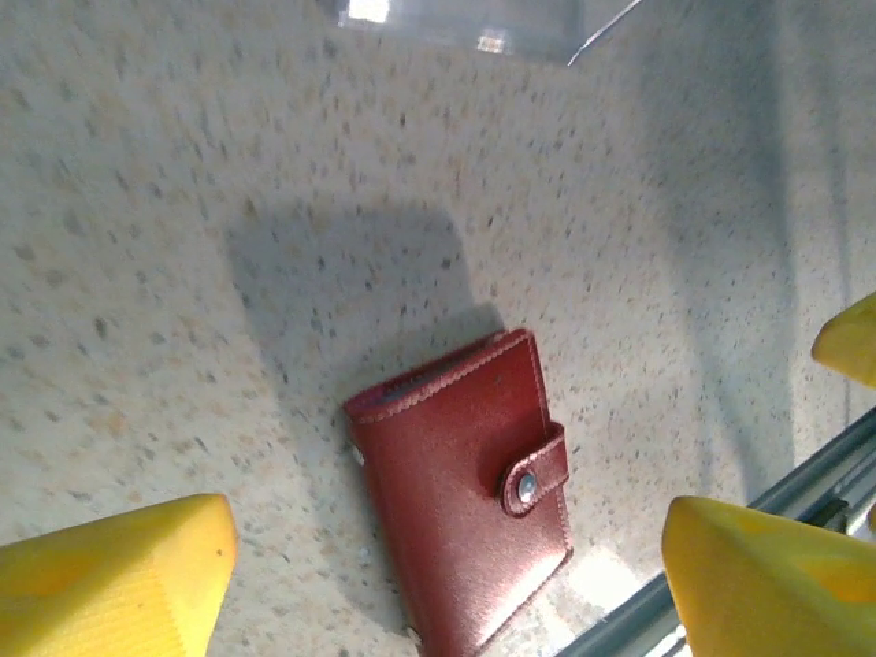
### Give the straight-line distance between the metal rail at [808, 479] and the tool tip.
about 444 millimetres

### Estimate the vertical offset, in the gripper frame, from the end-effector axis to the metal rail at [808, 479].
224 millimetres down

